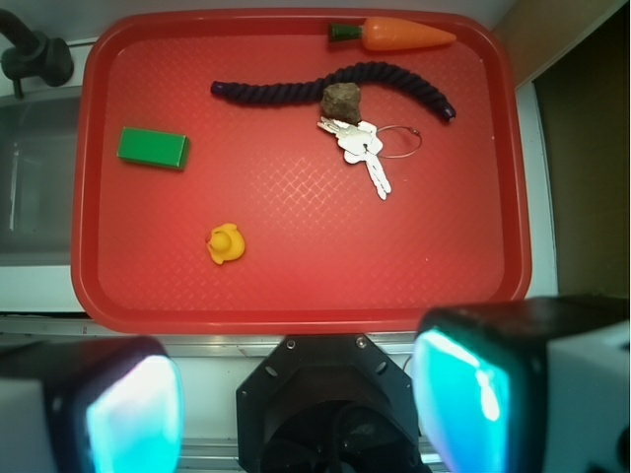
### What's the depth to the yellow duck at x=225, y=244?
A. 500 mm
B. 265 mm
B. 265 mm

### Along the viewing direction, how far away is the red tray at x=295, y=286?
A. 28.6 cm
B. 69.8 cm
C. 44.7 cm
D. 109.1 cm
A. 28.6 cm

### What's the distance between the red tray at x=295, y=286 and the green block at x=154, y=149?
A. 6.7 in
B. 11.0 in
A. 6.7 in

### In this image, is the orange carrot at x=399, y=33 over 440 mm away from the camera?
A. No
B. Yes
A. No

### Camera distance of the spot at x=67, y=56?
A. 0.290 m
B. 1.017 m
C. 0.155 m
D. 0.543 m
A. 0.290 m

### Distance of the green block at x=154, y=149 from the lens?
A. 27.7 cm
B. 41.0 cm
A. 27.7 cm

